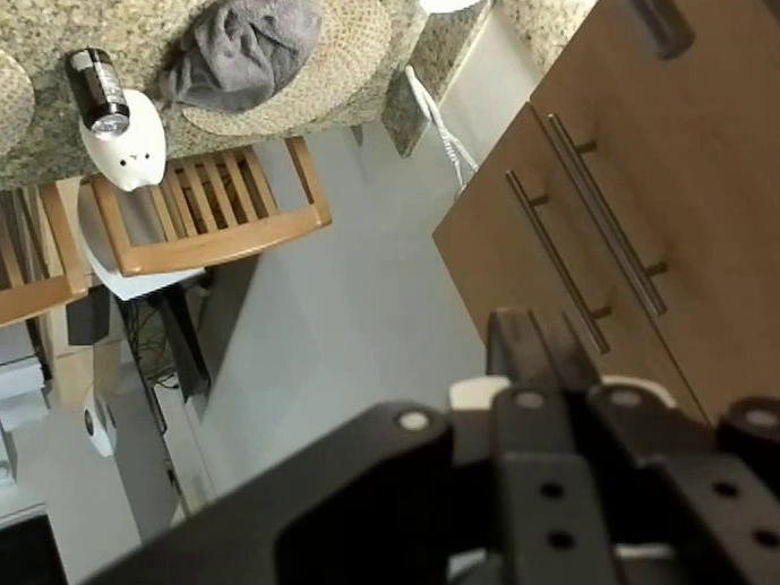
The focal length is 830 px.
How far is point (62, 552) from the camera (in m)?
4.012
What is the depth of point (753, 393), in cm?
65.9
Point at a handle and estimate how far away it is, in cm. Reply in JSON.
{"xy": [639, 272], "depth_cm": 69.7}
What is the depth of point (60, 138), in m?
1.321
